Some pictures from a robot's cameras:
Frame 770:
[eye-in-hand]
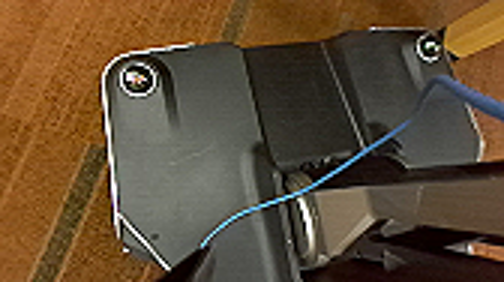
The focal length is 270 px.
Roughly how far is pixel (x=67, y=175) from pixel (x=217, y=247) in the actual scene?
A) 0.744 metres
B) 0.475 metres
B
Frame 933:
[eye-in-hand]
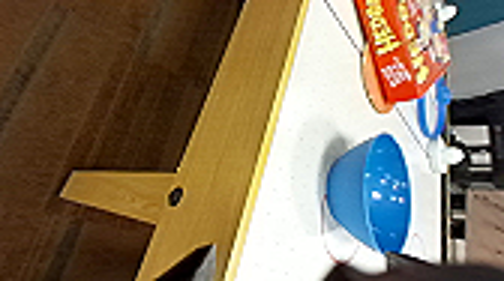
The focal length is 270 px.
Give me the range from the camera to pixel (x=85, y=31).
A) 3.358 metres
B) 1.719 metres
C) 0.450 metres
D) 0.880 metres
D
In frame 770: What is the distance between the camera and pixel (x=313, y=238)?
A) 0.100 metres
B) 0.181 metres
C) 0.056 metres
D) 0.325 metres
D
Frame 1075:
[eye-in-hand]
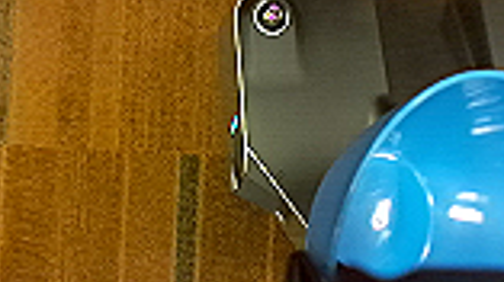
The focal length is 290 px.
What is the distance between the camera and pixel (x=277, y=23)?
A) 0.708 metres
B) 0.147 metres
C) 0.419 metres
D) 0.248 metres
C
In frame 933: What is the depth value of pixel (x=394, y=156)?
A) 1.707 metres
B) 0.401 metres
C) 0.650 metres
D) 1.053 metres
B
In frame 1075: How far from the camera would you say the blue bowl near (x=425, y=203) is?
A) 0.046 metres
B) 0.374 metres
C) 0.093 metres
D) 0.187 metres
D
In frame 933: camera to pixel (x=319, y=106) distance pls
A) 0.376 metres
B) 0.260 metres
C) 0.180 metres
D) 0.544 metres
A
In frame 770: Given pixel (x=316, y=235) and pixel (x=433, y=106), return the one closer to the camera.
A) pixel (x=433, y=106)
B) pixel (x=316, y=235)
B
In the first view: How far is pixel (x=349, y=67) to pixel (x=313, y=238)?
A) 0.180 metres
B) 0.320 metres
B
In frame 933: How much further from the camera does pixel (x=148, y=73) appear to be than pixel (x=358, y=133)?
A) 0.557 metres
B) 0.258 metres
A
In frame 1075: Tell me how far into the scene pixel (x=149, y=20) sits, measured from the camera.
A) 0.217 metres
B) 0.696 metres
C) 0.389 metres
B
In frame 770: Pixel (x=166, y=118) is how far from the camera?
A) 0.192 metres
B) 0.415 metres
B
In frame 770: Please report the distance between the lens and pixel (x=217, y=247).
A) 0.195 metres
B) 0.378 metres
B
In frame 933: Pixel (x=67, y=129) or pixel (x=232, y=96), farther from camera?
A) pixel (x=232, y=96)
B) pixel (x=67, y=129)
B
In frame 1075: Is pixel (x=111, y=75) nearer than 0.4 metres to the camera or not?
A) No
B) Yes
A
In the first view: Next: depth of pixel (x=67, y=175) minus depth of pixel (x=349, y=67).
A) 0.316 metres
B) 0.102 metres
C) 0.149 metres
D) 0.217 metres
C
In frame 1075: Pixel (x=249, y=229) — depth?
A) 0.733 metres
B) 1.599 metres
A
